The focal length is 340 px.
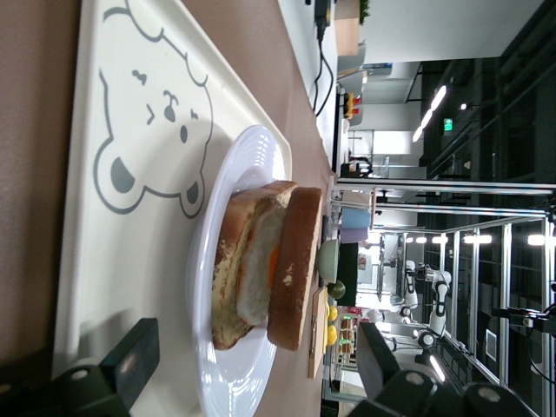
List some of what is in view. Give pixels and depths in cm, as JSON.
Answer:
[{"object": "cream bear-print tray", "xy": [114, 260], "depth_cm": 15.1}, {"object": "egg-topped bread slice", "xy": [253, 269], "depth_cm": 20.1}, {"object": "plate", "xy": [230, 382], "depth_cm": 23.5}]

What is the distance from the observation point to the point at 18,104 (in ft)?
0.353

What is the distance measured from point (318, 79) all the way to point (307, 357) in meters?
0.732

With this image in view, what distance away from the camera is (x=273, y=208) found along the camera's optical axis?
0.220 m

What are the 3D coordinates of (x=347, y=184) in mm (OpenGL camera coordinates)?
(263, 109, -1318)

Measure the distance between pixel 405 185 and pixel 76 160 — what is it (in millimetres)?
1392

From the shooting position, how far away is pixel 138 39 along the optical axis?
16.0 centimetres

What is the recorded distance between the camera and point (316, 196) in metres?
0.221

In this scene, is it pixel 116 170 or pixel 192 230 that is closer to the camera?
pixel 116 170

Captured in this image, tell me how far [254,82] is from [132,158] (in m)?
0.214

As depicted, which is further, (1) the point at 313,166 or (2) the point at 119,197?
(1) the point at 313,166

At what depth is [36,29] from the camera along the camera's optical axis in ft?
0.370

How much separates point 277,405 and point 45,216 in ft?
1.696

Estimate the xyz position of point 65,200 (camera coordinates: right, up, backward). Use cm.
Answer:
(-8.1, 0.5, -12.6)

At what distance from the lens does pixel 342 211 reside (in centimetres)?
127.4

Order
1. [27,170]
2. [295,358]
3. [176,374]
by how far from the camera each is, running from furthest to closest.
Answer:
[295,358] → [176,374] → [27,170]

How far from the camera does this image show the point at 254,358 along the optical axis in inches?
11.31

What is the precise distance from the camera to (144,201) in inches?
6.73
